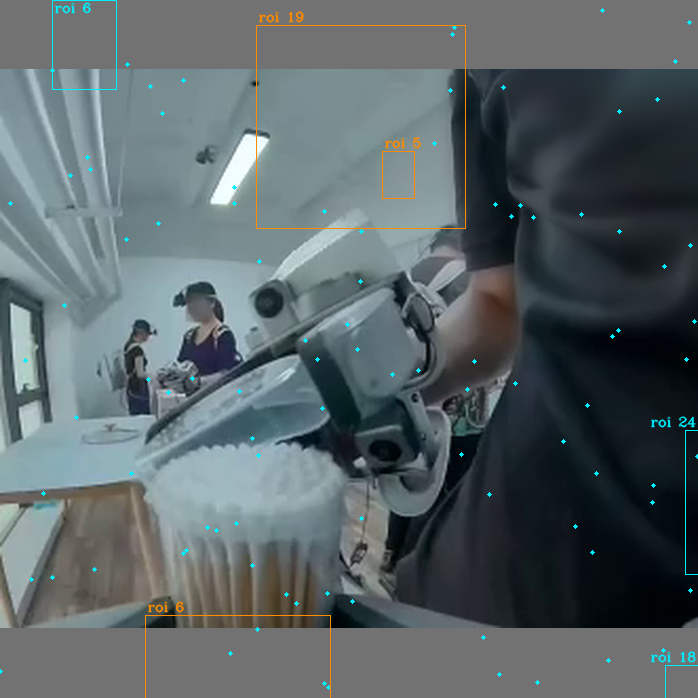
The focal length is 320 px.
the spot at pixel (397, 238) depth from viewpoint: 3.82 m
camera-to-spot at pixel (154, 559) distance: 0.85 m
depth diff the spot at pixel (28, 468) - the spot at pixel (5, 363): -0.66 m
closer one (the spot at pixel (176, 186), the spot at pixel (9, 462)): the spot at pixel (9, 462)
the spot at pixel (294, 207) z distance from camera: 4.84 m
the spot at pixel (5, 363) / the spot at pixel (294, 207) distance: 4.31 m
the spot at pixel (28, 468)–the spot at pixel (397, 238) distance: 3.90 m
